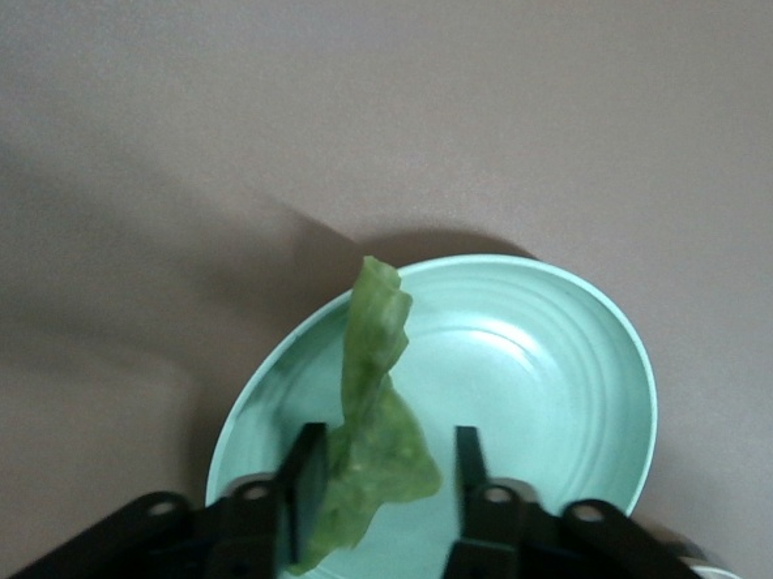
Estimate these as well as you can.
Query: Before grasping the mint green plate at (554, 376), what lateral and vertical alignment move is needed?
1) right 69 mm, up 13 mm
2) left 69 mm, up 13 mm
Result: 1
Query: From this vantage point, how far off is the mint green plate at (554, 376)?
1) 67 mm
2) 224 mm
3) 100 mm
4) 150 mm
Result: 2
Query: Is the lettuce at (375, 434) higher or lower than the gripper's aim point in the wrist camera, and by what distance, in mm?
Result: Up 11 mm
Query: Tell me the sideways distance I'd have to cover to line up with the lettuce at (375, 434). Give it in mm.
Result: Left 5 mm
